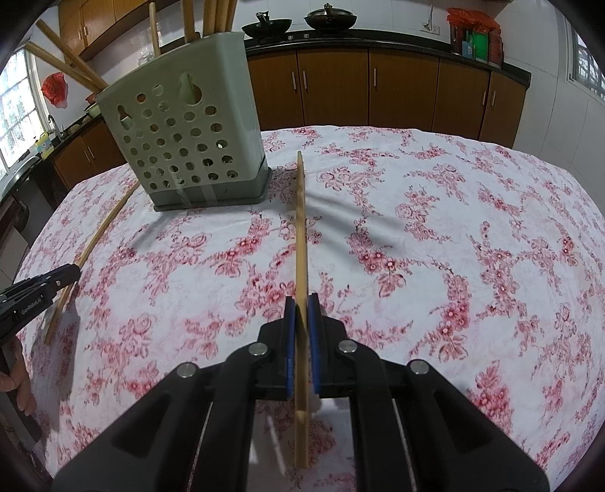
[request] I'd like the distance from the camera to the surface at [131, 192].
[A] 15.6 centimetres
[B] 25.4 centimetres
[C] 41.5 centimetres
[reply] [B] 25.4 centimetres
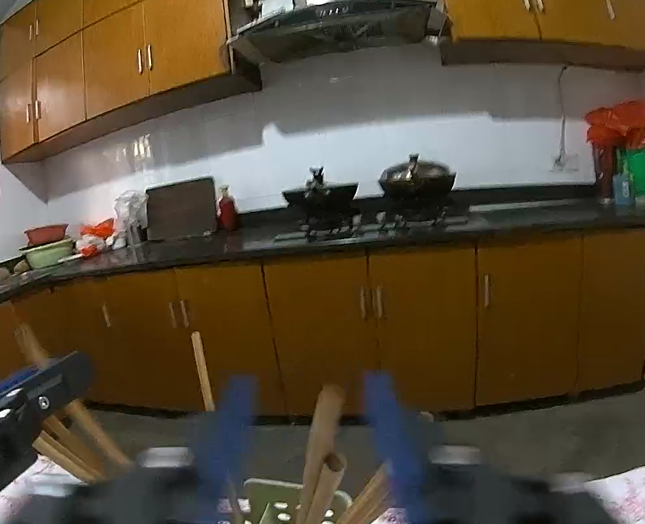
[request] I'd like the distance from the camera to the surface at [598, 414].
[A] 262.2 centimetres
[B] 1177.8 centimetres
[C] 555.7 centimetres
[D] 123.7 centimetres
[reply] [D] 123.7 centimetres
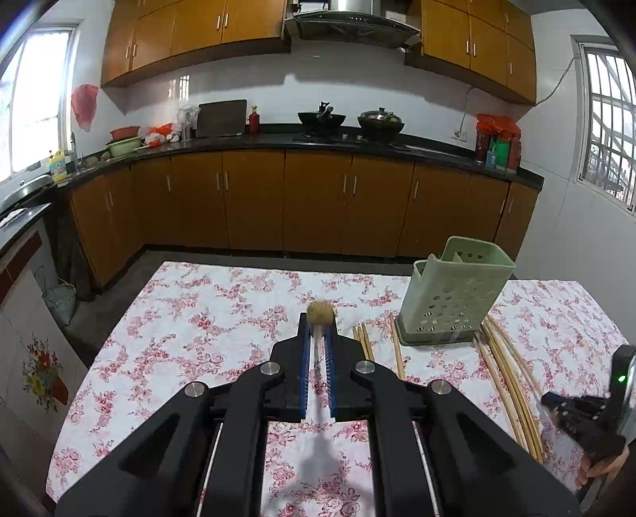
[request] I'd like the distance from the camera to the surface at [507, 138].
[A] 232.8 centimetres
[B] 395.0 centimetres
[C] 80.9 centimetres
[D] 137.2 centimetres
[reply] [D] 137.2 centimetres
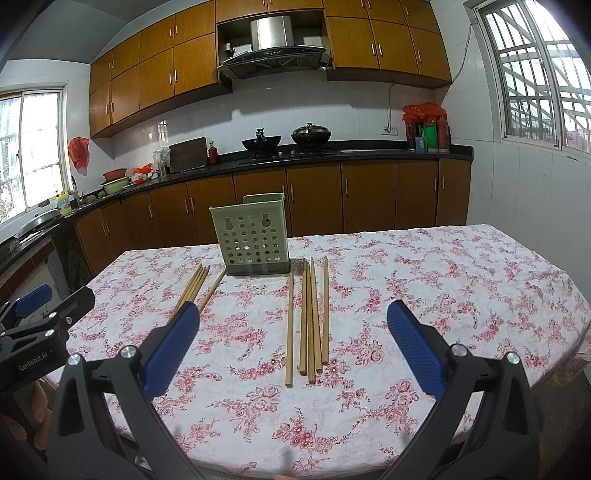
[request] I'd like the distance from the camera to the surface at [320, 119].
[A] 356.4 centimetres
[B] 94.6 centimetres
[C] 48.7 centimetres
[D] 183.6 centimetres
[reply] [D] 183.6 centimetres
